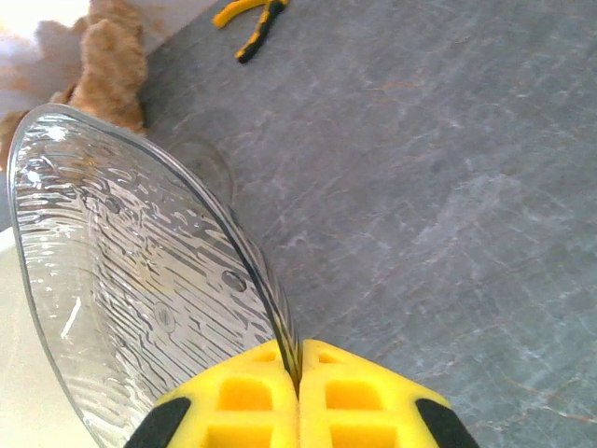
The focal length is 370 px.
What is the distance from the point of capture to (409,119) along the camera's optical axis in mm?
355

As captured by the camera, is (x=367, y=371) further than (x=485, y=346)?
No

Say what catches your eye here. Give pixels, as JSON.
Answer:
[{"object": "clear plate", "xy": [141, 271]}]

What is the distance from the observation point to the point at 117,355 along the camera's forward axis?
0.175m

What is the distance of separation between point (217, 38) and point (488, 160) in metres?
0.380

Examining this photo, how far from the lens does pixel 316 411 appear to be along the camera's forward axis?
0.197ft

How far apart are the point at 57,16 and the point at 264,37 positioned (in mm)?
274

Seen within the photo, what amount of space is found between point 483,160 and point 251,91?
0.277 m

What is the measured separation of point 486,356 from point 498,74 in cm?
24.6

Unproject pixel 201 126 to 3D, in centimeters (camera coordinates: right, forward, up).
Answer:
(-13.1, 47.2, 12.2)

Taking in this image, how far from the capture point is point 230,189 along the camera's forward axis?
0.431m

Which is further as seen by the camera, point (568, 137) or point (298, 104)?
point (298, 104)

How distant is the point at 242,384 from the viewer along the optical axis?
7.1 centimetres

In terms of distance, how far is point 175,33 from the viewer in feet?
1.746

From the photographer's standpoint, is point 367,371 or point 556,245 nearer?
point 367,371

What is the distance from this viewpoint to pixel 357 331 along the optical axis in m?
0.336

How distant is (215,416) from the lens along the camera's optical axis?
59mm

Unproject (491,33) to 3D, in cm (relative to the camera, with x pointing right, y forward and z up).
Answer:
(17.6, 33.7, 17.5)
